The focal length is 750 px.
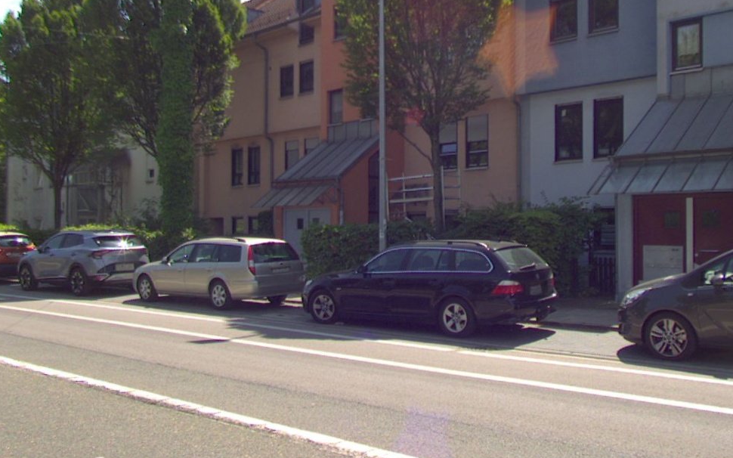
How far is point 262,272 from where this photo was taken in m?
15.6

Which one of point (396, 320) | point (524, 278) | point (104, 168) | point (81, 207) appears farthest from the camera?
point (81, 207)

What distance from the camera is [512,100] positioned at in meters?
20.4

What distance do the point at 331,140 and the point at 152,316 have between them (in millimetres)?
11221

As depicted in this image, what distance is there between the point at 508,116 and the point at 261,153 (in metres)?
11.6

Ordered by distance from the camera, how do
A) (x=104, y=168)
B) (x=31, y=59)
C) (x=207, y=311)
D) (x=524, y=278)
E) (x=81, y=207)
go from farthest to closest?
(x=81, y=207), (x=104, y=168), (x=31, y=59), (x=207, y=311), (x=524, y=278)

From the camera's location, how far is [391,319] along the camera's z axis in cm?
1261

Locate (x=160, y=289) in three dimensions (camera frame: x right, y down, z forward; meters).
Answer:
(-4.64, 1.32, 17.15)

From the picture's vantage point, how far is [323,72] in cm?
2501

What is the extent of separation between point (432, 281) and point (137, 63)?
16.4m

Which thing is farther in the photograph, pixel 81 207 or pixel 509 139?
pixel 81 207

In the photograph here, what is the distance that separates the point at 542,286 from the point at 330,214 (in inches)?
423

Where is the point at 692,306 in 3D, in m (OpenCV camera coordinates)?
(4.07, 0.94, 9.32)

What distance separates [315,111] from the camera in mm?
26474

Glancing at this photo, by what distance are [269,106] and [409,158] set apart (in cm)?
734

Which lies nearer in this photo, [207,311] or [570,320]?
[570,320]

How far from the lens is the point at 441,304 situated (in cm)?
1210

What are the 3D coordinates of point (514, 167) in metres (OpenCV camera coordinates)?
(4.11, -1.65, 20.75)

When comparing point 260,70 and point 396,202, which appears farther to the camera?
point 260,70

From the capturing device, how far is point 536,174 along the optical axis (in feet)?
66.4

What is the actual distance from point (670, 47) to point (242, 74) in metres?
17.5

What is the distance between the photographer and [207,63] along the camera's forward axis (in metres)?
24.4

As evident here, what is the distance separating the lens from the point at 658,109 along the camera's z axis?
1636 centimetres
